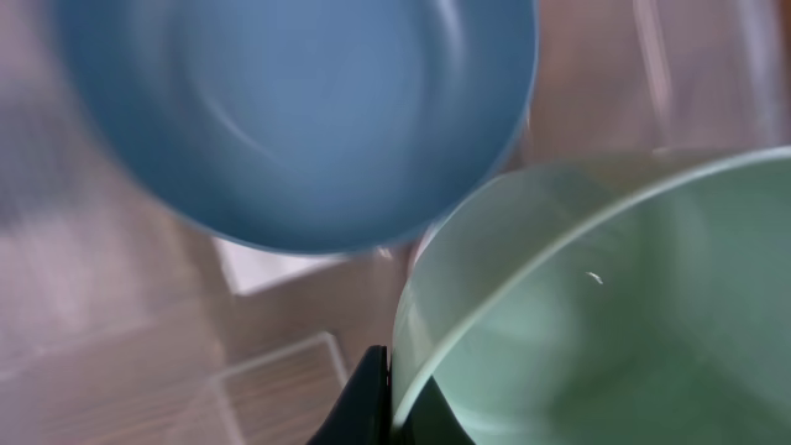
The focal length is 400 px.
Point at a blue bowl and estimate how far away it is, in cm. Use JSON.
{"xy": [312, 118], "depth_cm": 23.2}
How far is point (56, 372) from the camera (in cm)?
21.2
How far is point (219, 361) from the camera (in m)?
0.234
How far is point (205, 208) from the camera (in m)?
0.181
